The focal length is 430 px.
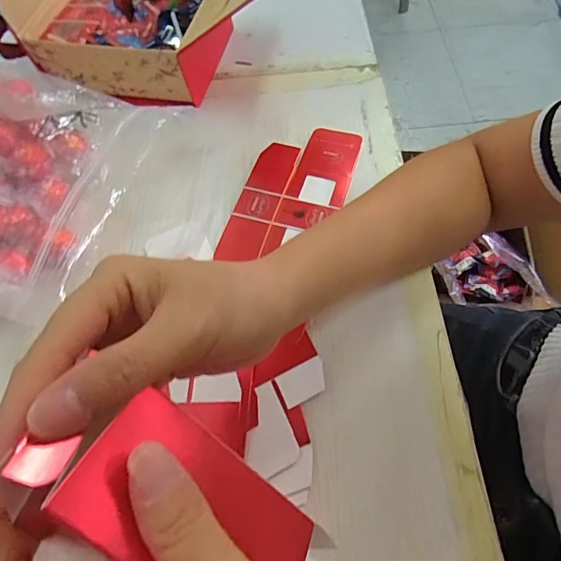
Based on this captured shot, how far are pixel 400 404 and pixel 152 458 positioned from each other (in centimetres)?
17.4

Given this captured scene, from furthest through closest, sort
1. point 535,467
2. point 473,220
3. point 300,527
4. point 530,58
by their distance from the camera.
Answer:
point 530,58 → point 535,467 → point 473,220 → point 300,527

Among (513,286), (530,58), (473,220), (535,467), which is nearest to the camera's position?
(473,220)

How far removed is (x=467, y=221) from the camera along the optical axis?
0.281 m

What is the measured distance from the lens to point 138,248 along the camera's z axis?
338 millimetres

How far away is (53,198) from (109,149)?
0.056m

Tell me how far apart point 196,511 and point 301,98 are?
13.62 inches

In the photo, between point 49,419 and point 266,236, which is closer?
point 49,419

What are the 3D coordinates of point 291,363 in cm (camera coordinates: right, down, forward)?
(0.8, 5.3, 29.1)

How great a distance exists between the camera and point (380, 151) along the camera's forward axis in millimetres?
352

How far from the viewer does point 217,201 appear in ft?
1.146

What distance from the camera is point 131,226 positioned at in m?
0.345

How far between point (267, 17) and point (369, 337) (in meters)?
0.349

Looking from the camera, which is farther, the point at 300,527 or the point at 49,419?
the point at 300,527

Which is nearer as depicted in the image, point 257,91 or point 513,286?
point 257,91

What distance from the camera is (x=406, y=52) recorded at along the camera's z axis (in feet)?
4.528

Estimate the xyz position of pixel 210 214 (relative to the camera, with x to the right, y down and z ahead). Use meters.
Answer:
(-0.054, -0.053, 0.344)

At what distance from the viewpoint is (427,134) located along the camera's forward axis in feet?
4.117

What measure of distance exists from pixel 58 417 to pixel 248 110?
0.316 m

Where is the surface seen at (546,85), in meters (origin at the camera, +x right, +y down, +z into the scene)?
(0.884, -0.646, 1.288)

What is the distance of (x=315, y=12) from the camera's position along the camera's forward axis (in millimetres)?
430

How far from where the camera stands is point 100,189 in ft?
1.154

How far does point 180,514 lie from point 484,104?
4.866 feet
